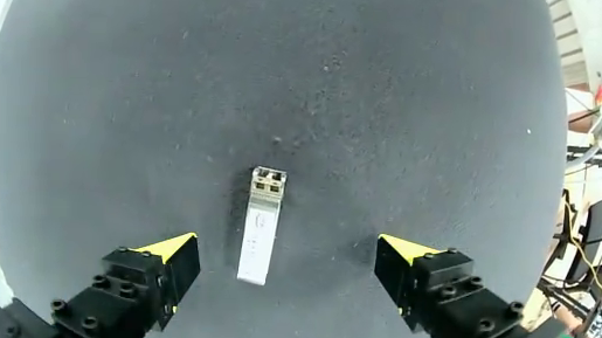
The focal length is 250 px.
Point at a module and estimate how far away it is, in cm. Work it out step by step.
Location: (260, 223)
Opposite edges: (245, 223), (276, 228)
Apparent size = sqrt((276 - 245)^2 + (228 - 223)^2) = 31 px
Physical size: about 1.3 cm
Distance = focal length * physical size / apparent size = 250 * 1.3 / 31 = 10.5 cm
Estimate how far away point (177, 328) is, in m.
0.11
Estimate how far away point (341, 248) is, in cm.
10.3
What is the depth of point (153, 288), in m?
0.07
